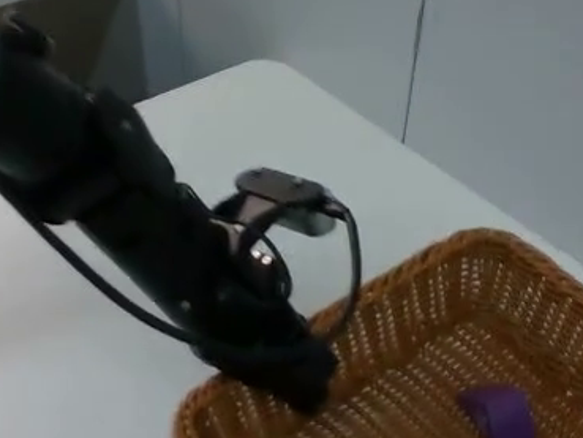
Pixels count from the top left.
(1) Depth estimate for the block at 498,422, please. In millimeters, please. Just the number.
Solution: 658
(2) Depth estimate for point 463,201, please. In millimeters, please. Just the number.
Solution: 911
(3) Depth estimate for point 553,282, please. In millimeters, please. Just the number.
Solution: 706
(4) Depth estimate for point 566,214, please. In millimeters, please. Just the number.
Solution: 841
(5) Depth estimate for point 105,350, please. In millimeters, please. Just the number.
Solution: 746
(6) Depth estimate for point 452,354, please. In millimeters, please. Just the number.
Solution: 743
